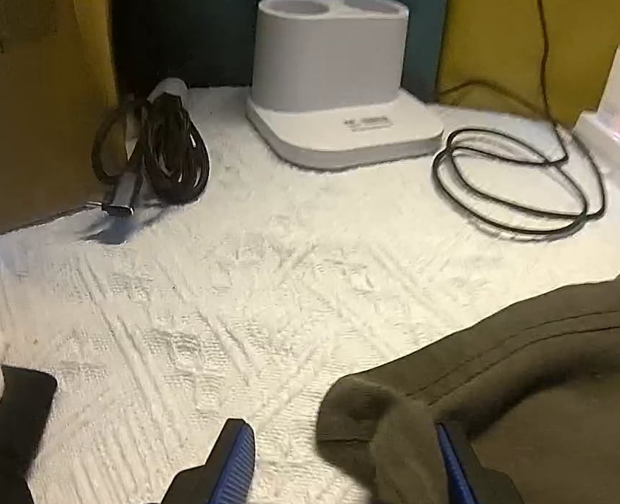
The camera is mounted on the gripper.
For the white quilted cover @ column 237, row 289 versus pixel column 56, row 374, closer to the camera is pixel column 56, row 374.
Pixel column 486, row 69 lies at roughly 0.285 m from the camera.
A string stretched from the white quilted cover @ column 237, row 289 to pixel column 486, row 69 would measure 0.243 m.
Relative to the camera, pixel column 360, row 460 sits at a depth of 0.116 m.
Behind pixel column 373, row 371, at a greater camera distance, sits pixel column 373, row 93, by 0.126 m.
Along the camera's viewing axis, pixel column 315, row 412 is 0.129 m out.
